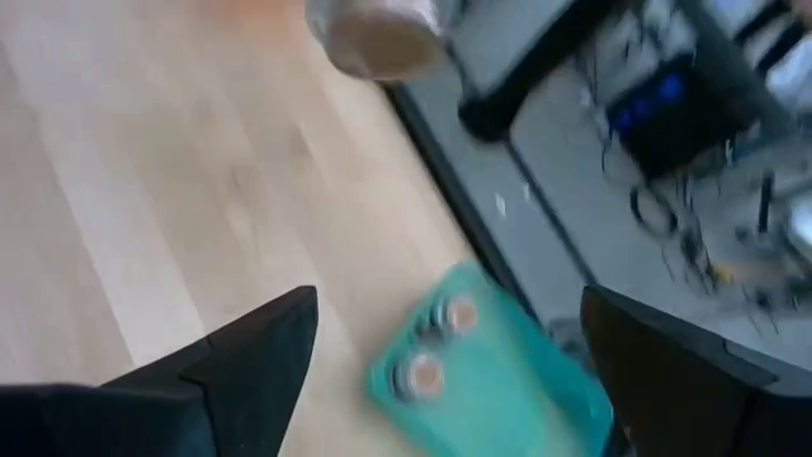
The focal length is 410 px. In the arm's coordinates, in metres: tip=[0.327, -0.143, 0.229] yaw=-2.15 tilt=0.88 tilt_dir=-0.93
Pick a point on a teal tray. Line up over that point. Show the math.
Teal tray: pixel (495, 382)
Going straight down, the gripper lands at: (300, 382)
Gap right in the picture ≈ 0.178 m
Gap up in the picture ≈ 0.007 m
Picture right, in the arm's axes = (cos(yaw), sin(yaw)) = (cos(-2.15), sin(-2.15)) = (-0.547, -0.837)
Picture up, in the arm's axes = (-sin(yaw), cos(yaw)) = (0.837, -0.547)
Move = gap right × picture right + gap up × picture up = 0.178 × (-0.547, -0.837) + 0.007 × (0.837, -0.547) = (-0.092, -0.153) m
Target = tip + move = (0.327, -0.143) + (-0.092, -0.153) = (0.235, -0.296) m
Distance to move = √((-0.092)² + (-0.153)²) = 0.179 m
Lined up to begin with (within 0.02 m)? 0.179 ≥ 0.02, so no
